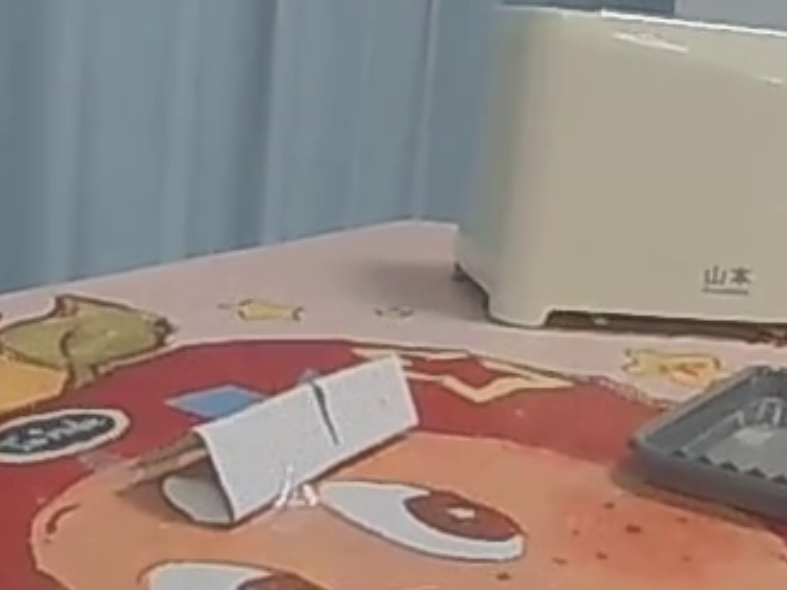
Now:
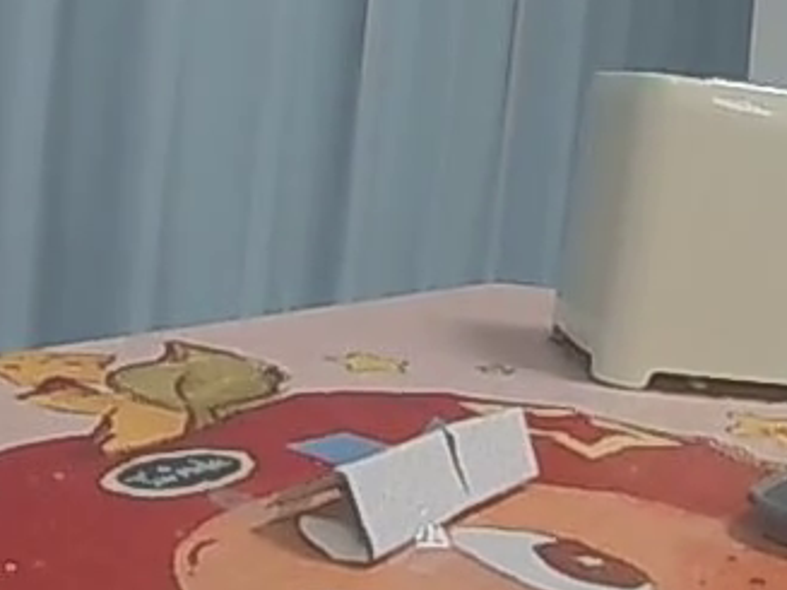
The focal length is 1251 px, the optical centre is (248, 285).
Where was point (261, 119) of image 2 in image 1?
[175, 61]
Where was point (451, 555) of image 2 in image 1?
[317, 512]
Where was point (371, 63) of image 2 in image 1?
[287, 1]
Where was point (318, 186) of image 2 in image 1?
[237, 127]
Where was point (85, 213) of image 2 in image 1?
out of view
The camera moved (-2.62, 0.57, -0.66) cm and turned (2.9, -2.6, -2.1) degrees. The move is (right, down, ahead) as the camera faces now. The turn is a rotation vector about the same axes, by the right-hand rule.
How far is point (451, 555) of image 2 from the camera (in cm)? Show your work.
Match in image 1: (317, 512)
Lens distortion: small
Corrected for the turn = (317, 512) rotated by (-2.9, 2.6, 2.1) degrees = (365, 582)
Disparity in x = 365 - 451 = -86 px
Pixels from centre = 365 - 248 = 117 px
Depth = (focal length * move right - pixels from centre * move ahead) / disparity = (1251 * (-2.62) - 117 * (-0.66)) / (-86) = (-3277.62 - (-77.22)) / (-86) = -3200.4 / (-86) = 37.2 cm
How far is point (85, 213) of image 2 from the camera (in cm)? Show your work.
Match in image 1: out of view, so can't triangulate
Estimated depth ≈ 127.8 cm
